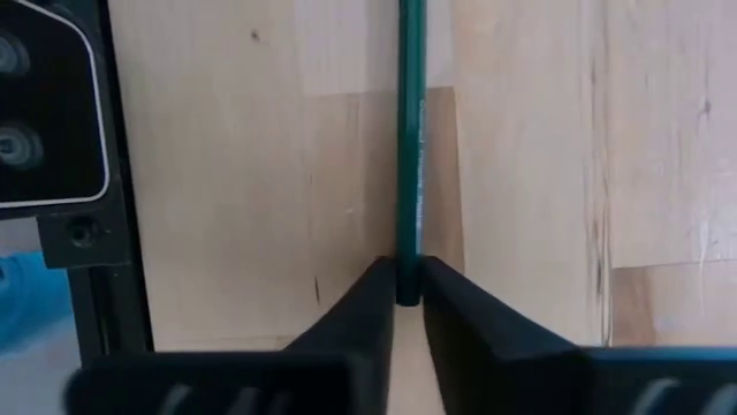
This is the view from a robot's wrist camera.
How far is the point at (283, 206) away from the point at (400, 68)?
A. 12 cm
B. 5 cm
C. 7 cm
D. 3 cm
-> B
How much further from the camera does the point at (420, 25) appear to be than the point at (508, 311)?
A. 2 cm
B. 4 cm
-> A
Taking depth into account, what's the distance between the point at (492, 165) and the point at (420, 25)?
A. 4 cm
B. 7 cm
C. 11 cm
-> A
How far from the camera would you say the point at (492, 165) is?
A. 10 cm
B. 18 cm
C. 5 cm
-> A
